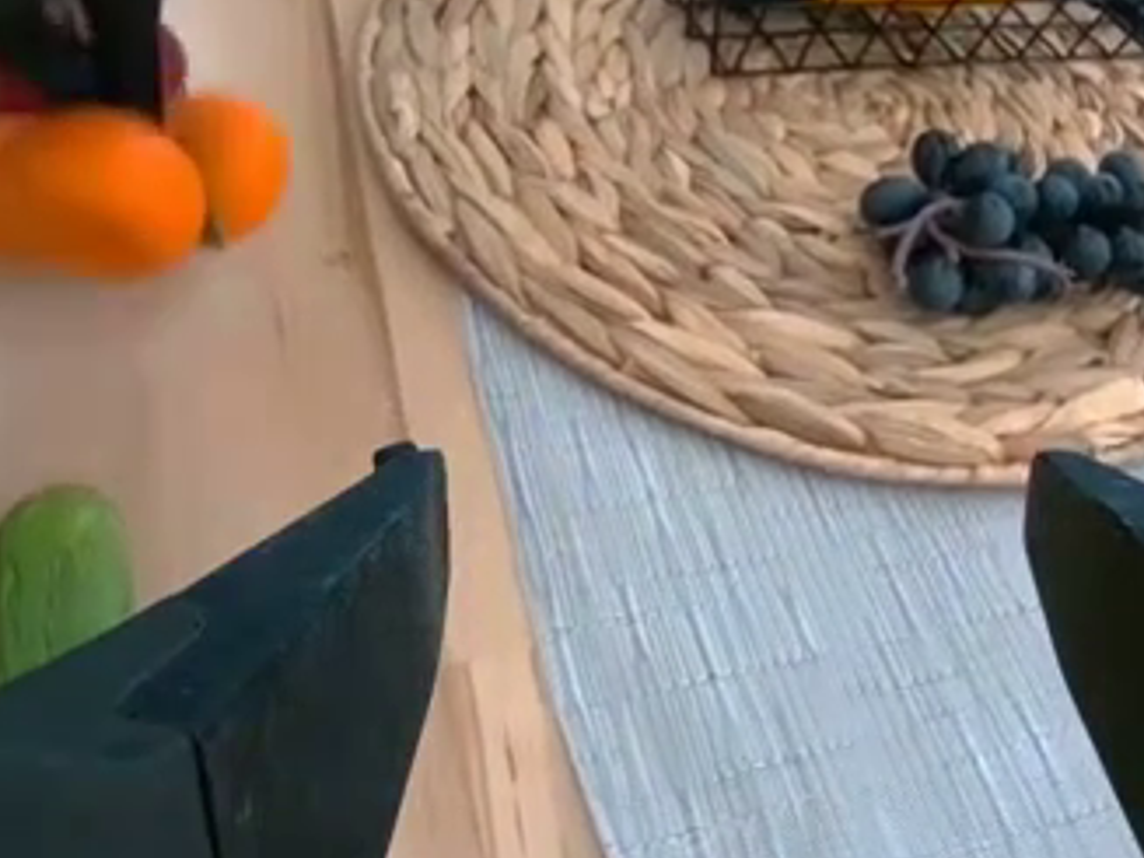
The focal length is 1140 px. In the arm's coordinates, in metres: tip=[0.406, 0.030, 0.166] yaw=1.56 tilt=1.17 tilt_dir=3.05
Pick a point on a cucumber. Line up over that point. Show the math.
Cucumber: at (64, 590)
Going straight down, the gripper lands: below the picture
Error right in the picture ≈ -0.107 m
Error up in the picture ≈ 0.061 m
Picture right, in the arm's axes = (cos(yaw), sin(yaw)) = (cos(1.56), sin(1.56)) = (0.011, 1.000)
Picture up, in the arm's axes = (-sin(yaw), cos(yaw)) = (-1.000, 0.011)
Move = error right × picture right + error up × picture up = -0.107 × (0.011, 1.000) + 0.061 × (-1.000, 0.011) = (-0.062, -0.106) m
Target = tip + move = (0.406, 0.030) + (-0.062, -0.106) = (0.344, -0.076) m
Length of the move = √((-0.062)² + (-0.106)²) = 0.123 m
Lined up already (within 0.02 m)? 0.123 ≥ 0.02, so no
